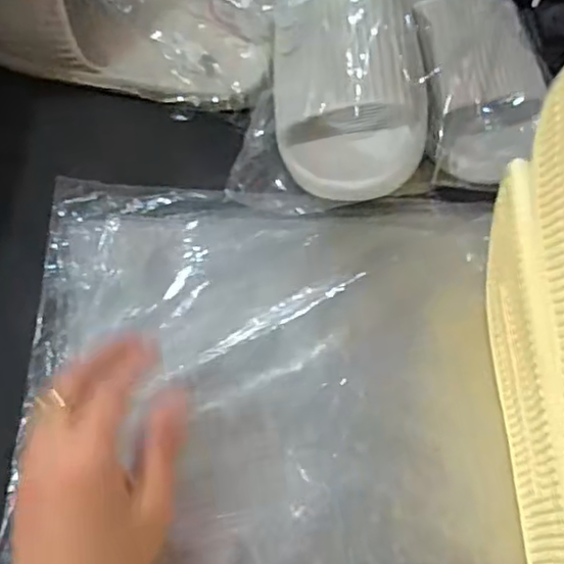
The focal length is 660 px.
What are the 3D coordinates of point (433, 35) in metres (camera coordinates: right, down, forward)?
(0.110, -0.179, 0.472)

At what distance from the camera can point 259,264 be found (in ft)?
1.464

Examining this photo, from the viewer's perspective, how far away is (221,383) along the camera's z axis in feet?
1.332

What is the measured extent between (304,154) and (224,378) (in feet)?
0.540

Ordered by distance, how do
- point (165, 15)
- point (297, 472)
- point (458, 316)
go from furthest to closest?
point (165, 15)
point (458, 316)
point (297, 472)

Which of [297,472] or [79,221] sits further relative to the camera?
[79,221]

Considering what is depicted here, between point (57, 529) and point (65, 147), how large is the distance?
0.318 m

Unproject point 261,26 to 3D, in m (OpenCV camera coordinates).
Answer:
(-0.016, -0.194, 0.496)

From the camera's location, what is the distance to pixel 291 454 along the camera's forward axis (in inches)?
15.27

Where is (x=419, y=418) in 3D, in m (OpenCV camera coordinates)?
(0.085, 0.084, 0.402)

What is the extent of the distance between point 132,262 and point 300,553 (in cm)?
21.0

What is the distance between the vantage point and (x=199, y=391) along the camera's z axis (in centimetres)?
40.5

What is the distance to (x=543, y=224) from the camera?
0.335 m

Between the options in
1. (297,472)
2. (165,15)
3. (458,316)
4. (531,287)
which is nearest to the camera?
(531,287)

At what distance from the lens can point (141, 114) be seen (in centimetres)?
52.2

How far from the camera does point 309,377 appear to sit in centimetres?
41.0

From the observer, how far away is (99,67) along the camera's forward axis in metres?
0.514

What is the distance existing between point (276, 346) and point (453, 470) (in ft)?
0.428

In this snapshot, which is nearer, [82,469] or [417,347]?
[82,469]

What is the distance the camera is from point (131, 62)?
0.517 m

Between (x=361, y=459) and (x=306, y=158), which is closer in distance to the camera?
(x=361, y=459)

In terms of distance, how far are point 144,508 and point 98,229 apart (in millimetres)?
206

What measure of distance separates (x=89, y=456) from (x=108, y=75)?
333 mm
